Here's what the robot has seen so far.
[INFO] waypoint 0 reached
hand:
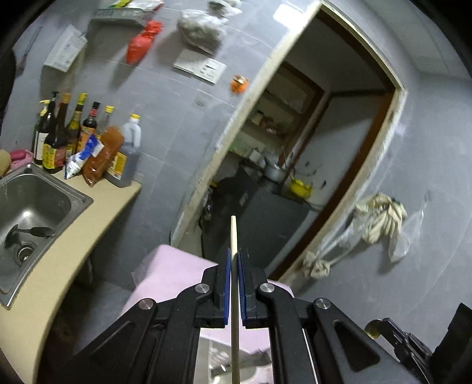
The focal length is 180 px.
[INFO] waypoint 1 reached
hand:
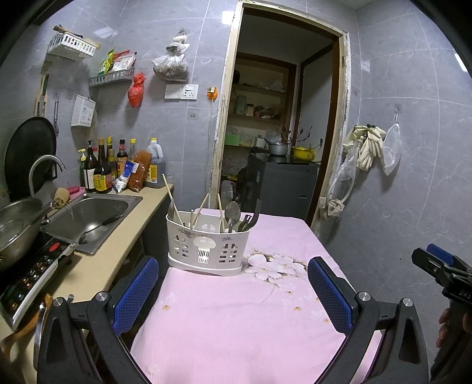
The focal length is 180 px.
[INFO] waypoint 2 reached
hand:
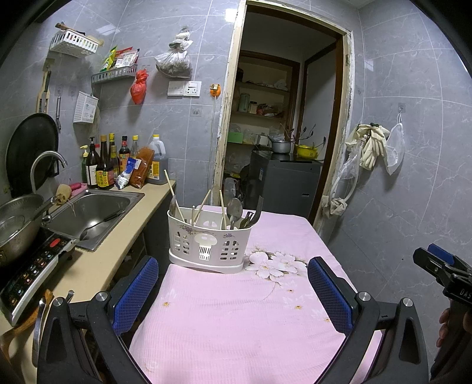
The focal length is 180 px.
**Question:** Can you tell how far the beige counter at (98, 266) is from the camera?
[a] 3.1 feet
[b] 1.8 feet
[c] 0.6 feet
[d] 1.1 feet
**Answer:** [d]

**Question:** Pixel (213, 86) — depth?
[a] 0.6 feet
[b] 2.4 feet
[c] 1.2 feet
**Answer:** [b]

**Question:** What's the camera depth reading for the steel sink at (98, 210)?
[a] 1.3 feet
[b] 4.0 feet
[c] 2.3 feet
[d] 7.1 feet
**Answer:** [c]

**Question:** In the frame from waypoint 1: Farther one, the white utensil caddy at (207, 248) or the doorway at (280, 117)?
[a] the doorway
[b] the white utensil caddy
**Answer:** [a]

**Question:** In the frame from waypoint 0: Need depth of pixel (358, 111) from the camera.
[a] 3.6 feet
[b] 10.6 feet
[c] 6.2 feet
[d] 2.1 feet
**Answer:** [a]

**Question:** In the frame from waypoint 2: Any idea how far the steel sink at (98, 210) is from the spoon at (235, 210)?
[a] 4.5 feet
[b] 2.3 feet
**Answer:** [b]

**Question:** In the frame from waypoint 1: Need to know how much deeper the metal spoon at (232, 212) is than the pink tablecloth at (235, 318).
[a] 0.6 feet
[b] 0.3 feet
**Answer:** [b]

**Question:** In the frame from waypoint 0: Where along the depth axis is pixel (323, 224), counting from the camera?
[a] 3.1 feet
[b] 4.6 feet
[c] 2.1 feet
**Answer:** [a]

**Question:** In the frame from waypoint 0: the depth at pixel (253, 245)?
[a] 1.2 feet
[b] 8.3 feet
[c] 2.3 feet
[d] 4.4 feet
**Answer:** [d]

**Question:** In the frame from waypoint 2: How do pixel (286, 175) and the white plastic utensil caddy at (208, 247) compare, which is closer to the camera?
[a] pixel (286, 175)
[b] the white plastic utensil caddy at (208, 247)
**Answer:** [b]

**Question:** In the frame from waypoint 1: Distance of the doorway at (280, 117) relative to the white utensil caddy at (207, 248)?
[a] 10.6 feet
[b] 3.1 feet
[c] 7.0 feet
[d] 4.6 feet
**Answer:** [c]

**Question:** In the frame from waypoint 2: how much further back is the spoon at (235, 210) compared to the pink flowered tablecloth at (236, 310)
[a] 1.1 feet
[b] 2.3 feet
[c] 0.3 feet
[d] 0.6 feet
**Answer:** [c]

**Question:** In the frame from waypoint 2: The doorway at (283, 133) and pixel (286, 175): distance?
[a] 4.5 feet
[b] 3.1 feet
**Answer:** [b]

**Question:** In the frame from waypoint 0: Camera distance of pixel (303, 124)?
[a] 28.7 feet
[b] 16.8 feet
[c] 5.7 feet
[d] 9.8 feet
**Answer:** [c]

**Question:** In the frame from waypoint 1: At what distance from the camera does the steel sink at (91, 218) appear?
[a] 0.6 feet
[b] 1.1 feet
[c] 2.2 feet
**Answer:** [c]

